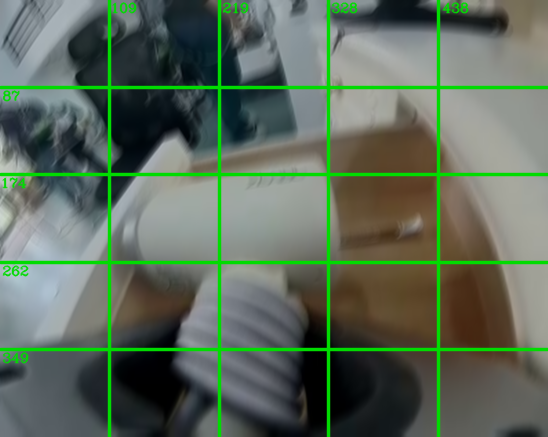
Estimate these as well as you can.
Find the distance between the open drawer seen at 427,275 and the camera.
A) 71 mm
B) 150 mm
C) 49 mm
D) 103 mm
B) 150 mm
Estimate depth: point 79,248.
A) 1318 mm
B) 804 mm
A) 1318 mm
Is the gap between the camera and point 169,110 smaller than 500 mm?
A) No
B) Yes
A) No
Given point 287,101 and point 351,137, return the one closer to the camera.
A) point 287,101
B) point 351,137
B) point 351,137
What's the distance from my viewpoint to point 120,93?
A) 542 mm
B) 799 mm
B) 799 mm
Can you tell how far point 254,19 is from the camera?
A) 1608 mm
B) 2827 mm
A) 1608 mm
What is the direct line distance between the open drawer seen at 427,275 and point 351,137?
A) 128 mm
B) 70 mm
A) 128 mm
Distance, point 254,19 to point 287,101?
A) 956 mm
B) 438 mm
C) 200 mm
A) 956 mm
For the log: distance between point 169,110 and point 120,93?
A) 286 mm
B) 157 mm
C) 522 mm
A) 286 mm
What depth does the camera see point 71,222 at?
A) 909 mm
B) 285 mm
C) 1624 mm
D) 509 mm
C) 1624 mm
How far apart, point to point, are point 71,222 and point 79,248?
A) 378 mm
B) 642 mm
B) 642 mm
